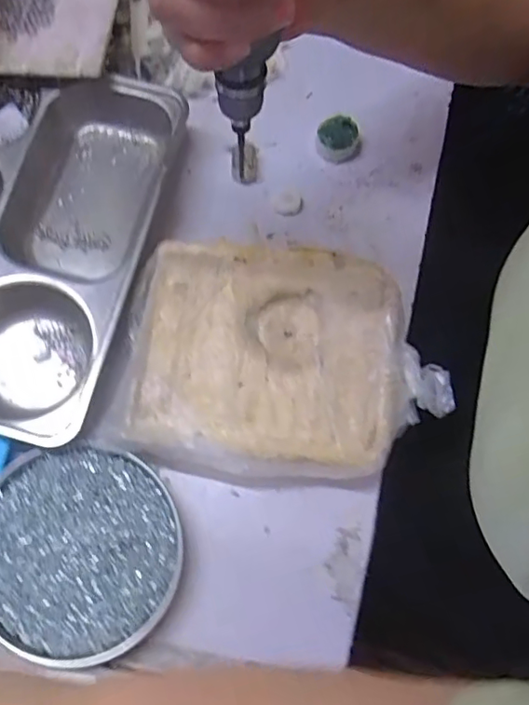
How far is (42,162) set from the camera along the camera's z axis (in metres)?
0.452

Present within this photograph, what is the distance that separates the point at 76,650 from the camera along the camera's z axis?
1.081 feet

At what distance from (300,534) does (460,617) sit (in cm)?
21.3

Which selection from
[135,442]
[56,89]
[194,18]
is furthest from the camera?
[56,89]

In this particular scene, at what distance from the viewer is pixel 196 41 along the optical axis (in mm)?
229

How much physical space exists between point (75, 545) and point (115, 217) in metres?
0.250

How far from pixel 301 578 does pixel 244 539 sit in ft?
0.154

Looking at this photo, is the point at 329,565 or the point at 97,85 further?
the point at 97,85

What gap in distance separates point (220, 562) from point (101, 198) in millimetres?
295

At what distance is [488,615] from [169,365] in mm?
355

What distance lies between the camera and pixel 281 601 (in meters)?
0.368

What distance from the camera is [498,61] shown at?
376 millimetres

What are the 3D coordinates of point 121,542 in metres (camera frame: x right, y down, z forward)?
(-0.096, 0.128, 0.361)

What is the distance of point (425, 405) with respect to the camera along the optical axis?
396 mm

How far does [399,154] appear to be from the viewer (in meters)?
0.482

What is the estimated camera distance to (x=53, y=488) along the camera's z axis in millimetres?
367

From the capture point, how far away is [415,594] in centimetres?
50.6

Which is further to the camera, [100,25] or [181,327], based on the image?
[100,25]

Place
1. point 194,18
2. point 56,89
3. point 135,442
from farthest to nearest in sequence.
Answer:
point 56,89, point 135,442, point 194,18

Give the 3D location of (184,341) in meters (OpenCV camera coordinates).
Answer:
(-0.056, -0.007, 0.388)

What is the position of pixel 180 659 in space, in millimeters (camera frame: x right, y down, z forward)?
(-55, 201, 347)

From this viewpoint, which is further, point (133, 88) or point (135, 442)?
point (133, 88)

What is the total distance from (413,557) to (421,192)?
0.326 meters
